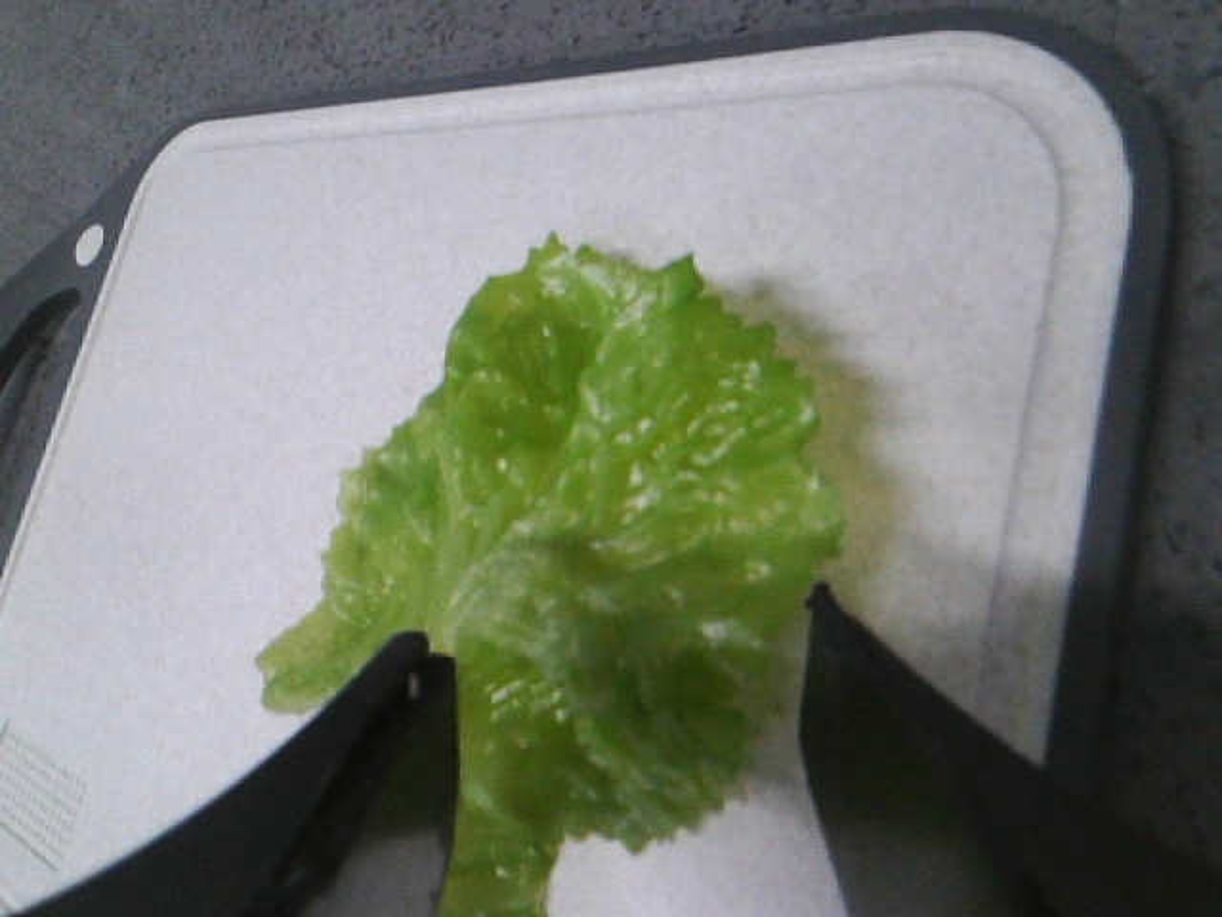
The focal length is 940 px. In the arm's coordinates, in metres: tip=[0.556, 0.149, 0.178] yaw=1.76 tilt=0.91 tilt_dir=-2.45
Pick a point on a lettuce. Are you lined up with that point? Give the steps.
Lettuce: pixel (600, 516)
Spot straight below the gripper: (743, 718)
Offset right in the picture ≈ -0.018 m
Offset up in the picture ≈ 0.032 m
Picture right, in the arm's axes = (cos(yaw), sin(yaw)) = (cos(1.76), sin(1.76)) = (-0.188, 0.982)
Picture up, in the arm's axes = (-sin(yaw), cos(yaw)) = (-0.982, -0.188)
Move = offset right * picture right + offset up * picture up = -0.018 * (-0.188, 0.982) + 0.032 * (-0.982, -0.188) = (-0.028, -0.024) m
Goal = tip + move = (0.556, 0.149) + (-0.028, -0.024) = (0.528, 0.125) m
Length of the move = sqrt((-0.028)^2 + (-0.024)^2) = 0.037 m
Lined up (within 0.02 m)? 0.037 >= 0.02, so no
